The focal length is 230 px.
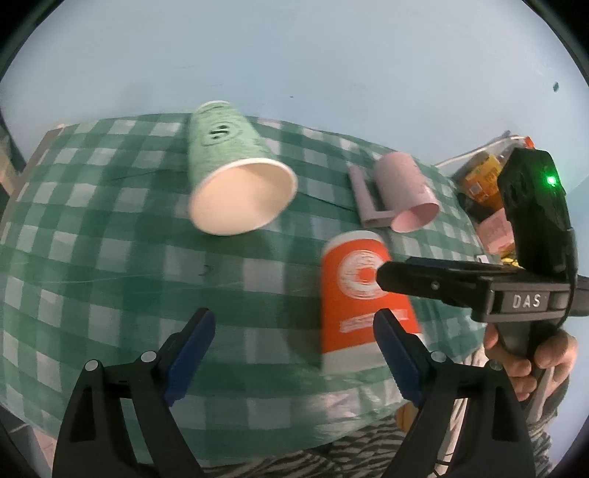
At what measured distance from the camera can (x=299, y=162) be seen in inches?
11.03

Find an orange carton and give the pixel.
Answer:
(482,180)

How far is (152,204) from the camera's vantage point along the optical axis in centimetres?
18.5

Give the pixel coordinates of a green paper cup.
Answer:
(232, 173)

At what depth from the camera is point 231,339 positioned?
0.163 metres

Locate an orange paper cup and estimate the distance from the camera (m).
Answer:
[359,298], 0.152 m

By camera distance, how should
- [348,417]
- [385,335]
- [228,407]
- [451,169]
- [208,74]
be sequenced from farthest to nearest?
[451,169]
[208,74]
[348,417]
[228,407]
[385,335]

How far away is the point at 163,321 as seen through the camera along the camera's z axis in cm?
14.9

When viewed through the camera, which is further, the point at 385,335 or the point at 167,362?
the point at 385,335

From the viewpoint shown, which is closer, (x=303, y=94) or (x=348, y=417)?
(x=348, y=417)

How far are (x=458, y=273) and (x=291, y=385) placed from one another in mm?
150

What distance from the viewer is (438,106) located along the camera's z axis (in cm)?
27.8

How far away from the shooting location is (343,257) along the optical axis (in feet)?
0.572

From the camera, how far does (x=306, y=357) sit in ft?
0.582

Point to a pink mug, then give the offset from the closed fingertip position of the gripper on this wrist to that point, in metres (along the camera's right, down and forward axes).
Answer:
(405, 191), offset (0.136, -0.102, 0.113)

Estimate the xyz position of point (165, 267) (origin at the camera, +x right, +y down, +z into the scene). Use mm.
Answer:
(-106, 17, 168)

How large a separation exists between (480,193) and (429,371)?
0.574 metres

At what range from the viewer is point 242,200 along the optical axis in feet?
0.655

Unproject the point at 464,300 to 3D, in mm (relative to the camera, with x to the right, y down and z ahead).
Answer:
(85, 26, 85)

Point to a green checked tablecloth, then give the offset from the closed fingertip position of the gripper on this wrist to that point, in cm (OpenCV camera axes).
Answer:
[110, 239], offset (-16.4, -4.2, 2.6)

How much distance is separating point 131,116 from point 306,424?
1.369 feet

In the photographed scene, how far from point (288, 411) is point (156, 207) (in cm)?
21.6
